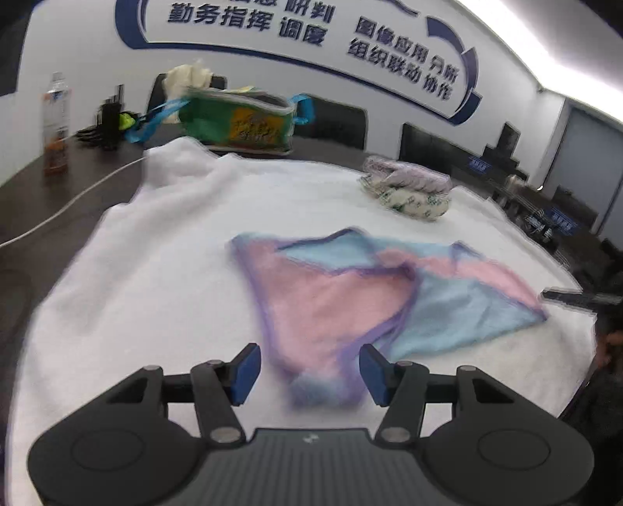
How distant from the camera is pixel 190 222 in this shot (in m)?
0.326

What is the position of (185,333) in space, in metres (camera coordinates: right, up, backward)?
(-0.097, -0.040, -0.205)

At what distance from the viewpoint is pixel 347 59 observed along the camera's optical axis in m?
2.077

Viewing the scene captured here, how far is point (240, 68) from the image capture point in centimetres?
189.6

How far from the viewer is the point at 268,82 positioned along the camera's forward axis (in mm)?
2056

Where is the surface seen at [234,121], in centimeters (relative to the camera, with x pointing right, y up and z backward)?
(-18.5, 38.3, -60.3)

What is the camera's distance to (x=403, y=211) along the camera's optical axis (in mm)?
557

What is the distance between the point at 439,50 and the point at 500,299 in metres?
3.231

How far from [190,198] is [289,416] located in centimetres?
28.9

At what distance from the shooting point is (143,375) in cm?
8.3

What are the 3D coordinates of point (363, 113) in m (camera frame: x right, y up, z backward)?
(0.330, 1.092, -1.636)

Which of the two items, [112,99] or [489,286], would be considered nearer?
[489,286]

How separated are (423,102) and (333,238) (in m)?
3.089

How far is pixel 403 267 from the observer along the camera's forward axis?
1.040 ft

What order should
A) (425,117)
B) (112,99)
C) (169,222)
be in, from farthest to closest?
(425,117)
(112,99)
(169,222)

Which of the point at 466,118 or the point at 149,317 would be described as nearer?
the point at 149,317

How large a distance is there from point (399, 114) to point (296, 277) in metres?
3.036

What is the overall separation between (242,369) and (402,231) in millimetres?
444

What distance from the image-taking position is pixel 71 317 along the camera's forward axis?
0.536ft

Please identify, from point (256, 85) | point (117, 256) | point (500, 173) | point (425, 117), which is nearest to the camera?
point (117, 256)

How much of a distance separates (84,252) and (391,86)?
3055mm

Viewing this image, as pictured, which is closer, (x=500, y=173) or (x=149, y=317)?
(x=149, y=317)

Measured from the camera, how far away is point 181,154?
15.15 inches
